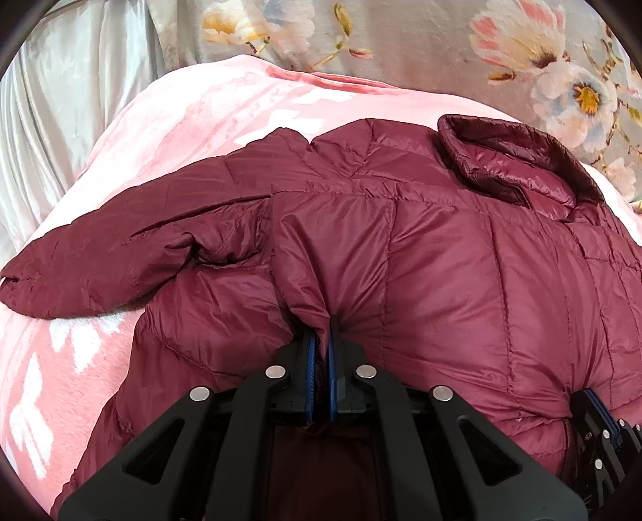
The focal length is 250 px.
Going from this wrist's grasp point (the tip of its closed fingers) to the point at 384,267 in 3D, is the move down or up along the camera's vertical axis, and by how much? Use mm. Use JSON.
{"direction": "up", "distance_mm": 31}

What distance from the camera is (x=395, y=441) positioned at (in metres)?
0.045

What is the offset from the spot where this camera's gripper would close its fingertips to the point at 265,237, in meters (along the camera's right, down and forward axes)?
(-0.032, -0.048, 0.013)

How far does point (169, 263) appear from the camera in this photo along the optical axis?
0.394 feet

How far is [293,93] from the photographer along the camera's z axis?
360 millimetres

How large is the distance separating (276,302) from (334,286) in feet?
0.095

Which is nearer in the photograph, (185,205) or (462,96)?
(185,205)

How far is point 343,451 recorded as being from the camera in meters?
0.076

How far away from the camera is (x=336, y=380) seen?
7.3 cm

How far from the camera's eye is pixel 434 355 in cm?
9.5

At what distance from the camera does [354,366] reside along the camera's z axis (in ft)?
0.262

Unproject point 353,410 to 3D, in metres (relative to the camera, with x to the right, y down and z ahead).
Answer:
(0.010, 0.043, 0.061)

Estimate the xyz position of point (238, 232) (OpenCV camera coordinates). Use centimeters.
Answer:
(-4.8, -1.7, 13.8)

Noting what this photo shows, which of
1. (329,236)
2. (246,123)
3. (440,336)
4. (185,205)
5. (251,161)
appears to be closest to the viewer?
(440,336)

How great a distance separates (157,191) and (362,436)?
230 mm

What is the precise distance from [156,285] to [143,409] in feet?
0.234

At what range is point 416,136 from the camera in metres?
0.223

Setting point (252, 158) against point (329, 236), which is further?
point (252, 158)

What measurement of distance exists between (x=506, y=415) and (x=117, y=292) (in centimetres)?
22.4

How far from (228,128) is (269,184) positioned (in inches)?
8.44

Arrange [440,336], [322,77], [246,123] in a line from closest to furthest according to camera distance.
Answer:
[440,336]
[246,123]
[322,77]

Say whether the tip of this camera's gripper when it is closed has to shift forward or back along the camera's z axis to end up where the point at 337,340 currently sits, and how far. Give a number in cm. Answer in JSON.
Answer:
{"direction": "back", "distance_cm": 3.5}

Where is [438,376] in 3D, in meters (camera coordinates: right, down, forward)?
(0.051, 0.049, 0.089)

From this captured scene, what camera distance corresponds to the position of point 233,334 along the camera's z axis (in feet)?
0.342

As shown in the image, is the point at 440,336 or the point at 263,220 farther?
the point at 263,220

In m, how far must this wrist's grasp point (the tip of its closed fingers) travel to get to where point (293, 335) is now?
0.026

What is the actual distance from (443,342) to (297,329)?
0.220 ft
